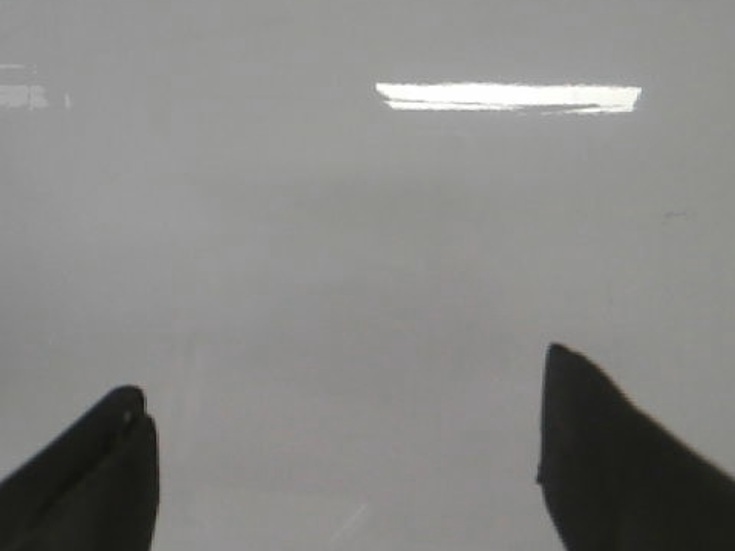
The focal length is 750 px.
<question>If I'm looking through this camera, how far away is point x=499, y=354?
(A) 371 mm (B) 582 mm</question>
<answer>A</answer>
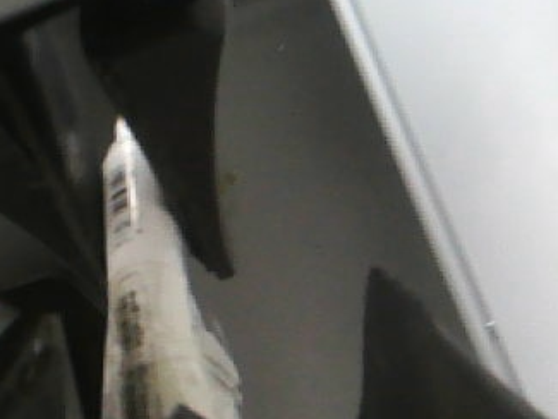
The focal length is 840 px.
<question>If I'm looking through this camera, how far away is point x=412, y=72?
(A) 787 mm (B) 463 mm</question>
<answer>B</answer>
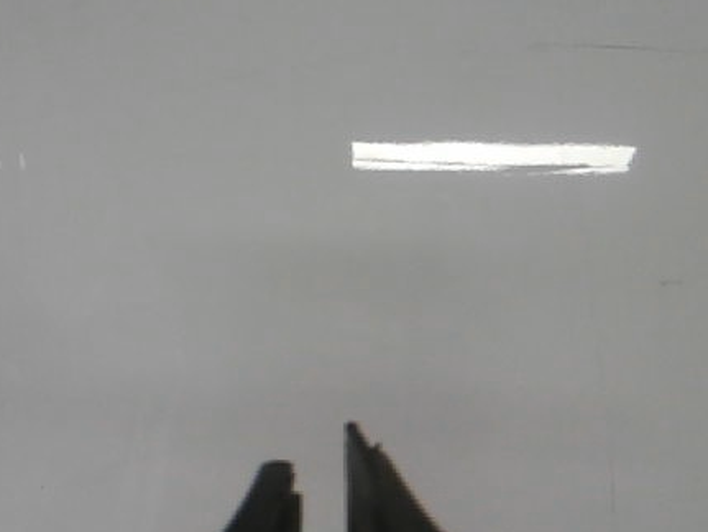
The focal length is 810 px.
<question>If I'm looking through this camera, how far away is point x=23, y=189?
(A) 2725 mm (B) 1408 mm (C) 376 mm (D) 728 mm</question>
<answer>C</answer>
